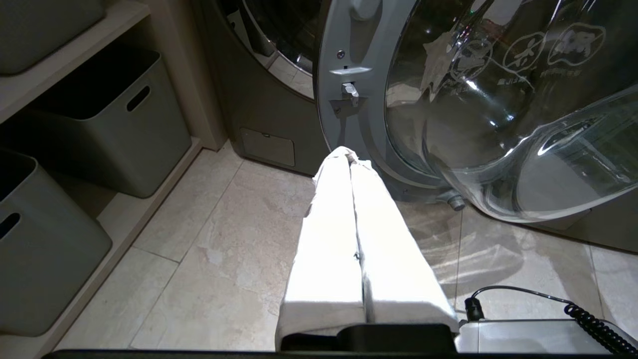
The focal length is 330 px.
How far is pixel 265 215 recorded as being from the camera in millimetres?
949

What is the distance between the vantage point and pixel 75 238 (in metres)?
0.72

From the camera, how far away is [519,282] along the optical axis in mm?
827

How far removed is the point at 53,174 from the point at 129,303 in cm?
48.4

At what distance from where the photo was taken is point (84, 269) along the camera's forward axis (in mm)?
771

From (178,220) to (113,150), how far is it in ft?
0.91

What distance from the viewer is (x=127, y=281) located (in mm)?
830

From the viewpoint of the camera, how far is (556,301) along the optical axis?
0.80 meters

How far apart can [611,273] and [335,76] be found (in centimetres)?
96.9

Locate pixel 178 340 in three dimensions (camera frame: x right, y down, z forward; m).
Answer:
(-0.320, 0.364, 0.746)

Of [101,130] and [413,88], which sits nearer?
[413,88]

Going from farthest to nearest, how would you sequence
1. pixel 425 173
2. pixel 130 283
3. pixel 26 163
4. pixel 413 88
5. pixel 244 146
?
pixel 244 146 > pixel 130 283 > pixel 26 163 > pixel 425 173 > pixel 413 88

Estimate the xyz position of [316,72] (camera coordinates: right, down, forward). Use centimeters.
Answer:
(-0.2, -11.3, 33.6)

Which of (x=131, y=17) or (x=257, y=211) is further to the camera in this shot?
(x=257, y=211)

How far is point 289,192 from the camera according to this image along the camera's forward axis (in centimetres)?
99.8

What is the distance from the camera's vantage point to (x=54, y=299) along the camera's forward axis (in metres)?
0.71

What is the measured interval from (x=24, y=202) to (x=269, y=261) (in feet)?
1.71

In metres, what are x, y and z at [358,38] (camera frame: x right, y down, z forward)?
(0.038, -0.137, 0.310)

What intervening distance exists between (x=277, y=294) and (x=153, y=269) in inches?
13.36

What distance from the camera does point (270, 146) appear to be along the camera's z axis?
3.152ft

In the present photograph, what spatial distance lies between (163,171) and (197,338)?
463mm

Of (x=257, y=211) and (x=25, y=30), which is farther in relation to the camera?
(x=257, y=211)

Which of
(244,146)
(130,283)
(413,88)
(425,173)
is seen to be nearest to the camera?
(413,88)
